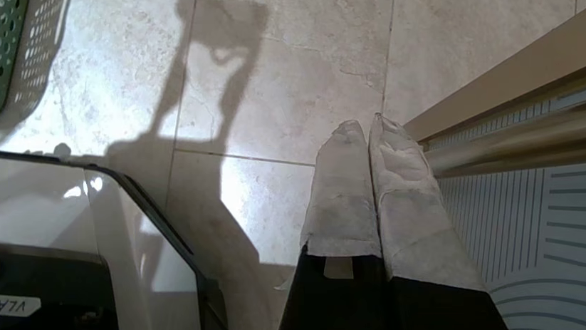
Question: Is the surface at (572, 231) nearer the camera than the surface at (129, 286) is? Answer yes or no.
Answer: yes

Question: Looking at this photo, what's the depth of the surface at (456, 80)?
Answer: Along the camera's viewing axis, the surface at (456, 80) is 30.2 inches out.

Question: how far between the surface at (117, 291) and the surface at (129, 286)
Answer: The estimated distance from the surface at (129, 286) to the surface at (117, 291) is 0.5 inches.

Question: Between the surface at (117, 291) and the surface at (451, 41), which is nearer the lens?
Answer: Of the surface at (451, 41) and the surface at (117, 291), the camera is closer to the surface at (117, 291).

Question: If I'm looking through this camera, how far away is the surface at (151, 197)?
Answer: The estimated depth of the surface at (151, 197) from the camera is 29.8 inches.

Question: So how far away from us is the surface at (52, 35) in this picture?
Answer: The distance between the camera and the surface at (52, 35) comes out to 30.3 inches.

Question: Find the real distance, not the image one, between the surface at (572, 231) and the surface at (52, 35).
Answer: In the real scene, the surface at (572, 231) and the surface at (52, 35) are separated by 31.2 inches, point to point.

